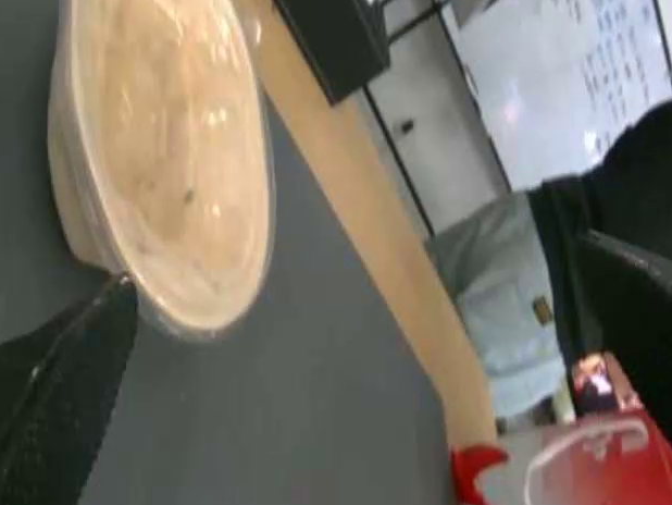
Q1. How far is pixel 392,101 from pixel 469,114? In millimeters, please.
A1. approx 473 millimeters

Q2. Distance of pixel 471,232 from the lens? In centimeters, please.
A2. The depth is 139.9 centimeters.

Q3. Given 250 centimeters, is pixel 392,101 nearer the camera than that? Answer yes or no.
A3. No

